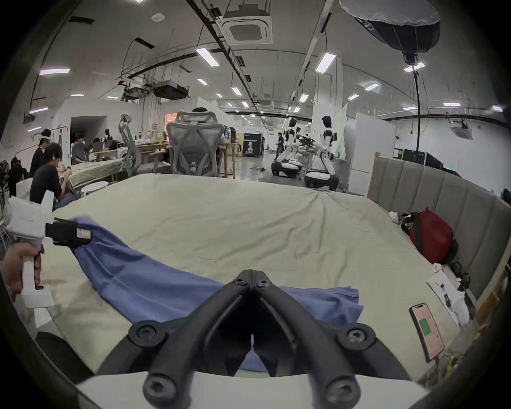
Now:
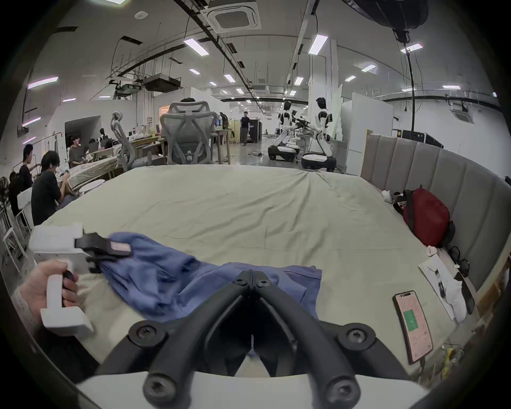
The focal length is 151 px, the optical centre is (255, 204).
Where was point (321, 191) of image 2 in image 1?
[334, 212]
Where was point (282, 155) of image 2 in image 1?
[285, 171]
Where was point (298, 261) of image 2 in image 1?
[329, 283]
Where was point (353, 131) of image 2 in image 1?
[356, 150]
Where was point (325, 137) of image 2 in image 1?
[328, 156]
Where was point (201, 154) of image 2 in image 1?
[206, 166]
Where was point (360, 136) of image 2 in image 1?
[365, 157]
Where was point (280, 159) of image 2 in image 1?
[283, 175]
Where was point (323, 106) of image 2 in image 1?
[329, 125]
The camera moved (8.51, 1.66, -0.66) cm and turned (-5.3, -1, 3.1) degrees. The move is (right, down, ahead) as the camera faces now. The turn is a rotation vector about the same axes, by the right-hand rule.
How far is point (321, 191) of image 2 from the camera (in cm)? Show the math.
Match in image 1: (334, 212)
Lens distortion: too large to triangulate
Depth by eye: about 66.4 cm
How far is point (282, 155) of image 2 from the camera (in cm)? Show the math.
Match in image 1: (285, 171)
Lens distortion: small
Corrected for the turn = (285, 171) rotated by (5.3, 1, -3.1) degrees = (286, 154)
Shift in x = 286 - 282 = 4 px, too small to triangulate
Depth by eye: about 358.3 cm
